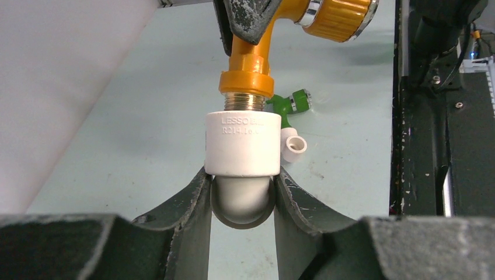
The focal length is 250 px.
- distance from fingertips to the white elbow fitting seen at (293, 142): 26 cm
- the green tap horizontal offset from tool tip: right: 8 cm
